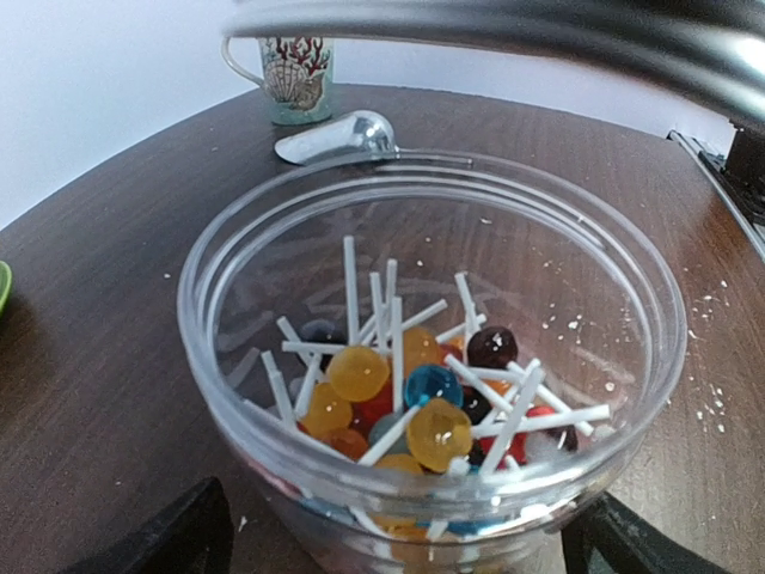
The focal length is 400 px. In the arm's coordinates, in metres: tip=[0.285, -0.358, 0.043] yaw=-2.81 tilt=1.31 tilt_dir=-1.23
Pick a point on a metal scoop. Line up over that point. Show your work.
Metal scoop: at (356, 132)
Going straight down, the gripper lands at: (398, 542)
Error right in the image ≈ -0.033 m
Error up in the image ≈ 0.294 m
Image right, in the arm's axes = (cos(yaw), sin(yaw)) = (cos(-2.81), sin(-2.81)) = (-0.946, -0.326)
Image up, in the arm's axes = (-sin(yaw), cos(yaw)) = (0.326, -0.946)
Move = error right * image right + error up * image up = -0.033 * (-0.946, -0.326) + 0.294 * (0.326, -0.946) = (0.127, -0.267) m
Goal = tip + move = (0.285, -0.358) + (0.127, -0.267) = (0.412, -0.625) m
Length of the move = sqrt(0.127^2 + (-0.267)^2) = 0.296 m
Lined up before moving (within 0.02 m)? 0.296 >= 0.02, so no
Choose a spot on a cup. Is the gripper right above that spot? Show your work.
Cup: at (295, 80)
Going straight down, the gripper lands at: (398, 542)
Error right in the image ≈ -0.111 m
Error up in the image ≈ 0.413 m
Image right, in the arm's axes = (cos(yaw), sin(yaw)) = (cos(-2.81), sin(-2.81)) = (-0.946, -0.326)
Image up, in the arm's axes = (-sin(yaw), cos(yaw)) = (0.326, -0.946)
Move = error right * image right + error up * image up = -0.111 * (-0.946, -0.326) + 0.413 * (0.326, -0.946) = (0.240, -0.355) m
Goal = tip + move = (0.285, -0.358) + (0.240, -0.355) = (0.525, -0.713) m
Length of the move = sqrt(0.240^2 + (-0.355)^2) = 0.429 m
Lined up (within 0.02 m)? 0.429 >= 0.02, so no
